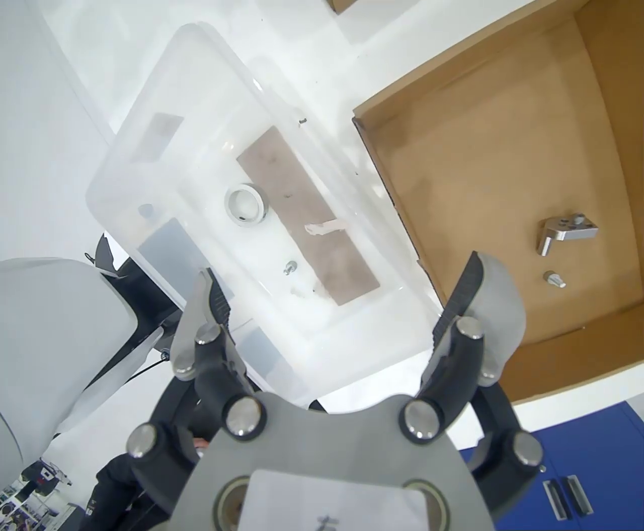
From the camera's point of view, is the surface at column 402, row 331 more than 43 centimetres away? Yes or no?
No
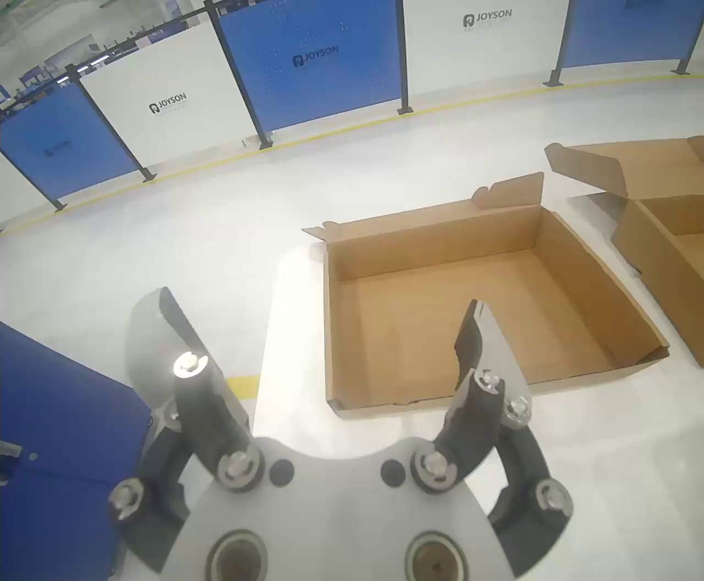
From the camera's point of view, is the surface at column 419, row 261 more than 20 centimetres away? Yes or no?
Yes
